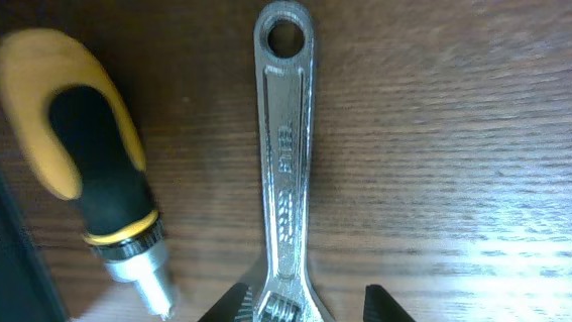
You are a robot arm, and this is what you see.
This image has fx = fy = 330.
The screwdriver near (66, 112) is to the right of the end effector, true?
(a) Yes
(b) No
b

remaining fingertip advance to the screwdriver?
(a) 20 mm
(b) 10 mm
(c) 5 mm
a

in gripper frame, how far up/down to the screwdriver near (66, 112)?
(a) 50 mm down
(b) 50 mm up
b

